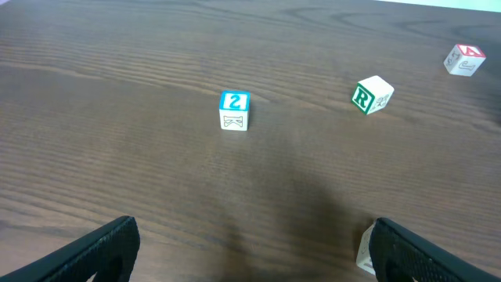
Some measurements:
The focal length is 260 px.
The block @ (465,59) is the target. How far do I shift sideways and vertically to align in centimeters? Just the number. Positive means right and up. -> [28.5, 2.3]
how much to nudge the hand left or right for the cube @ (236,99)
Answer in centimeters. Just the number. Count right as positive. -> -1.7
How far forward along the approach axis does the block @ (465,59) sit relative to the gripper's fingertips in centimeters? Just the number. -> 28.1
find the forward offset of the cube @ (236,99) from the fingertips along the gripper's axis
Answer in centimeters. Just the number. -> 18.6
